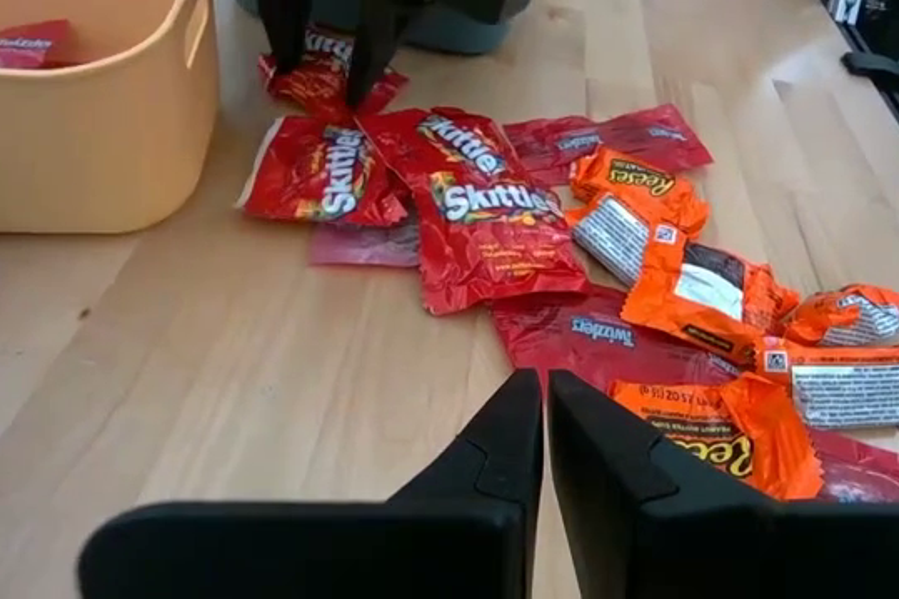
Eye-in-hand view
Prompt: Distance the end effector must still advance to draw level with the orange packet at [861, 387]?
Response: 8.9 centimeters

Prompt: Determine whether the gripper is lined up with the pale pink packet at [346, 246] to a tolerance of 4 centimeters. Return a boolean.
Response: false

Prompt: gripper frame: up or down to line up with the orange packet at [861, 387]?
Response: down

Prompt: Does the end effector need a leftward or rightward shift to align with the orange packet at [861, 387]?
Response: right

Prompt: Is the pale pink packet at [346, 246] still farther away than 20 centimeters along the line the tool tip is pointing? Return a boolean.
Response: false

